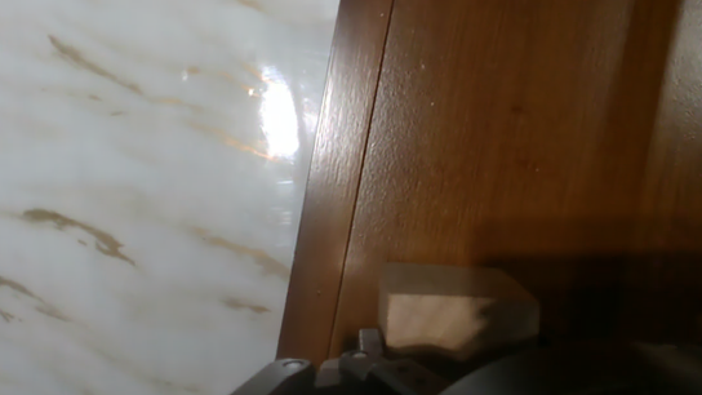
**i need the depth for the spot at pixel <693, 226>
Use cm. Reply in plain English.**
The spot at pixel <693, 226> has a depth from the camera of 24.3cm.

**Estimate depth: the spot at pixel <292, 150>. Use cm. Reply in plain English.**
The spot at pixel <292, 150> appears at a camera distance of 51.9cm.

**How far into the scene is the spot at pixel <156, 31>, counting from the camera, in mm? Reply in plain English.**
From where the picture was taken, the spot at pixel <156, 31> is about 518mm away.

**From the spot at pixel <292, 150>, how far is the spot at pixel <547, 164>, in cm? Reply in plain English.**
In the real scene, the spot at pixel <292, 150> and the spot at pixel <547, 164> are separated by 30.6cm, point to point.

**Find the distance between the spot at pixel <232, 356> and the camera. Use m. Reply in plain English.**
In camera coordinates, the spot at pixel <232, 356> has a depth of 0.526m.

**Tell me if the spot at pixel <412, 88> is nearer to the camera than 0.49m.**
yes

